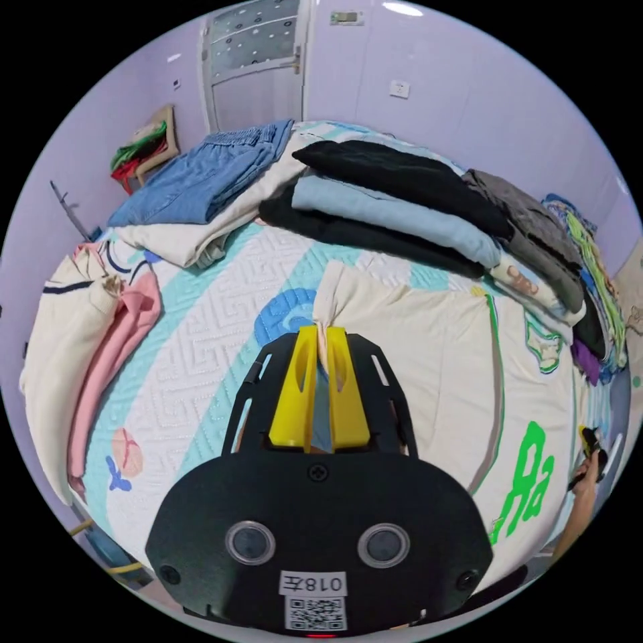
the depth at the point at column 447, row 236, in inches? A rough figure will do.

Depth: 8in.

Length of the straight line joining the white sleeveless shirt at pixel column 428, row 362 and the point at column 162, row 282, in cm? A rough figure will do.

It's about 33cm.

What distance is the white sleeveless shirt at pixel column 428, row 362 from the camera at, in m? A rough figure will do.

That's 0.17m.

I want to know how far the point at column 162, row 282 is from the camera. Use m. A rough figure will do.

The point at column 162, row 282 sits about 0.19m away.

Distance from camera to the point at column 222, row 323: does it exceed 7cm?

yes

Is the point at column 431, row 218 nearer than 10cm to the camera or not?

no

